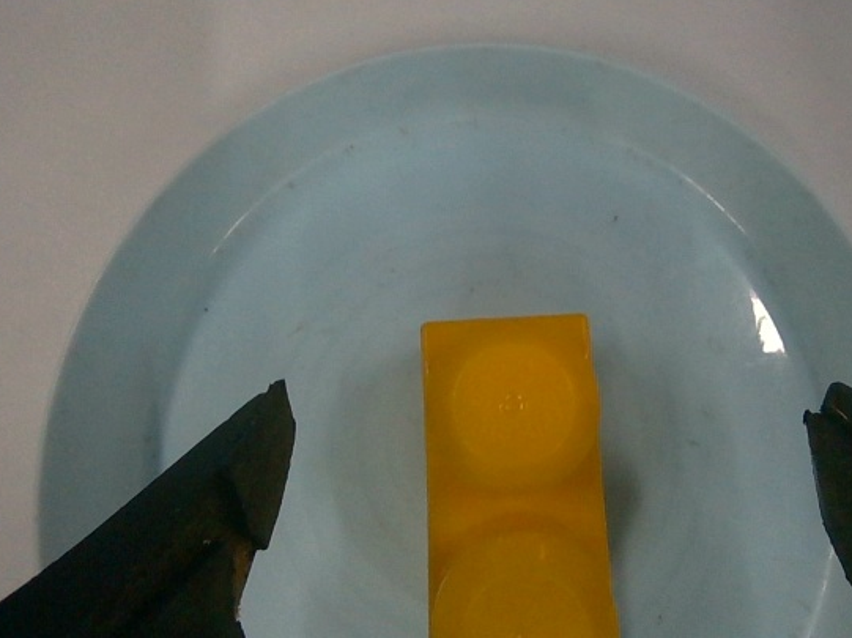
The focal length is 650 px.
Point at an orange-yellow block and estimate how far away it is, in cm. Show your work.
Position in the image: (517, 512)
Edges: (427, 481), (600, 476)
Size in pixels = √((600 - 427)² + (481 - 476)²) = 173 px
True size ≈ 2.6 cm
Depth = focal length · true size / size in pixels = 650 · 2.6 / 173 = 9.8 cm
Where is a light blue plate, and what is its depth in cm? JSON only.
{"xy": [454, 181], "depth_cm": 15.9}
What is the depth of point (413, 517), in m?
0.140
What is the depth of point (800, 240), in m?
0.148
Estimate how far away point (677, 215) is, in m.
0.157
